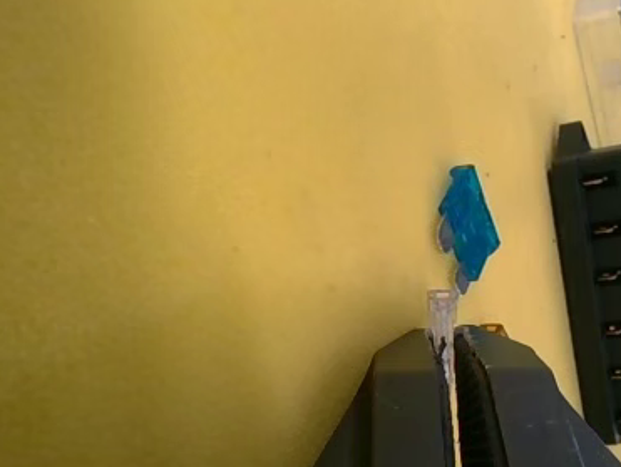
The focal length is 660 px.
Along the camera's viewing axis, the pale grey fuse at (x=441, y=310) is 101 millimetres out.
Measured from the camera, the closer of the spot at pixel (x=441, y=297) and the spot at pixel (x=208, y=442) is the spot at pixel (x=208, y=442).
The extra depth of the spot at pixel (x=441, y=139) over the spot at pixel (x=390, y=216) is 22 millimetres.
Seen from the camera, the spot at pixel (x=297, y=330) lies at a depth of 78 millimetres.
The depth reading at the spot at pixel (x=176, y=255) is 66 millimetres.
